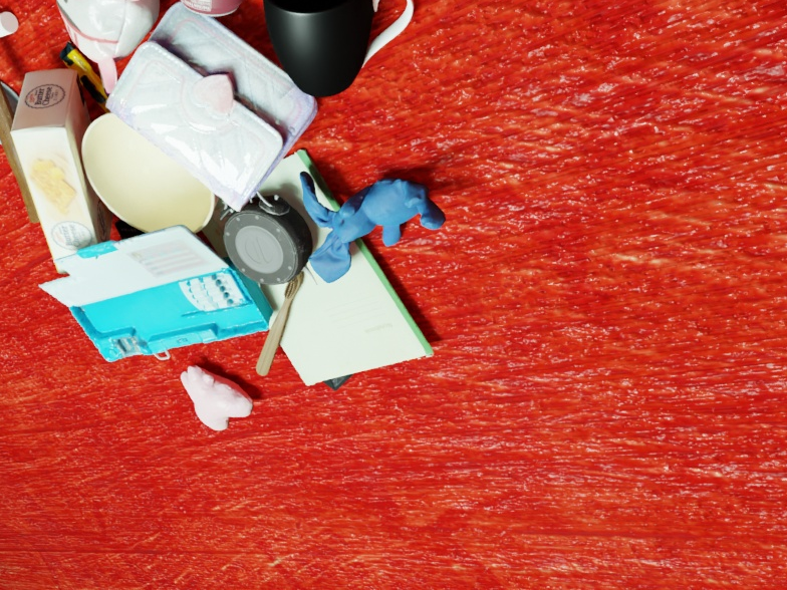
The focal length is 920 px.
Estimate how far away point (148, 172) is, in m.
0.901
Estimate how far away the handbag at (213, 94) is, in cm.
82.5
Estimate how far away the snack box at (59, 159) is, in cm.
99.5
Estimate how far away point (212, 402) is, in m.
1.155
